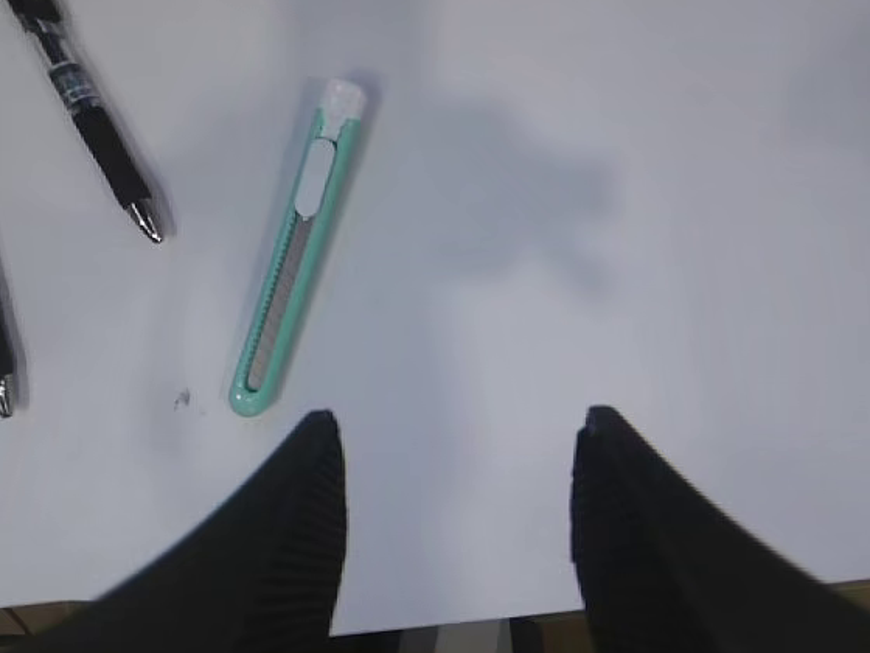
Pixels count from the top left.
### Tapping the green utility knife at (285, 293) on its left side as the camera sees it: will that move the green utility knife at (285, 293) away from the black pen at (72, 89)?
yes

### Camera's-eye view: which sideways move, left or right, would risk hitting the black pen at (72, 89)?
left

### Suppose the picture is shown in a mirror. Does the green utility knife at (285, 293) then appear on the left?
no

